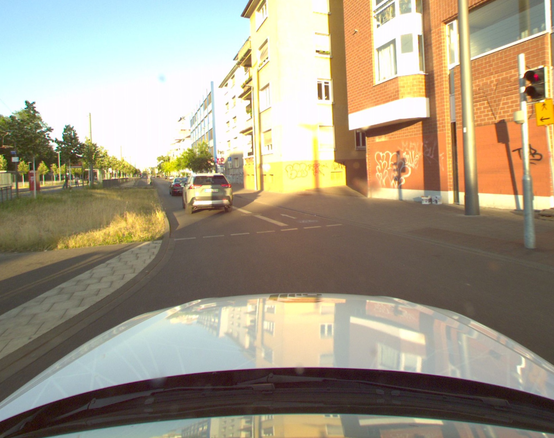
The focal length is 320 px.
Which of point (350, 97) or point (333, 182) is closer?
point (350, 97)

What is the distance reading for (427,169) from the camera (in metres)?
12.3

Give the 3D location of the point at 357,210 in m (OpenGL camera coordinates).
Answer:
(2.88, 0.31, -11.55)

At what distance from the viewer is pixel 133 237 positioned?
8.20 metres

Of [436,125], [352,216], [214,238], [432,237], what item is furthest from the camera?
[436,125]

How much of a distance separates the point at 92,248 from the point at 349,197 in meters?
11.5

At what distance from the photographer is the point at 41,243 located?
7.98m

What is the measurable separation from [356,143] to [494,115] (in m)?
18.7

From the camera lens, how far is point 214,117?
56431 mm

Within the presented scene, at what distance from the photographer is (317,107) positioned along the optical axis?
22.2 metres

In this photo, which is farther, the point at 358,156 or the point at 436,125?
the point at 358,156

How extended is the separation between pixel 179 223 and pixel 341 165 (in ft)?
51.2

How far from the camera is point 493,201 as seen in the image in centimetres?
1000

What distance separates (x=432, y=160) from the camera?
1196 centimetres

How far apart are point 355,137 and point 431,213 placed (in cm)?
1505

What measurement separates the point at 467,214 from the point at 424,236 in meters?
2.94

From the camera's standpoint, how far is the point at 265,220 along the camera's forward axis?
34.9 feet

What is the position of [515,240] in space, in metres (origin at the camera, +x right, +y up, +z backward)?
(4.64, -0.39, -6.24)

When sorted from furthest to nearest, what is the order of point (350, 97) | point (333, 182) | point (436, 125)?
point (333, 182), point (350, 97), point (436, 125)

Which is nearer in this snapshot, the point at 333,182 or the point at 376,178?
the point at 376,178

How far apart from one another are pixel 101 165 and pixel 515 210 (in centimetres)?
5141

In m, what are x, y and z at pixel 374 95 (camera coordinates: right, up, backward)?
(4.16, 5.21, -13.07)

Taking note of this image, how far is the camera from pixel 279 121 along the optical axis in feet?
71.0
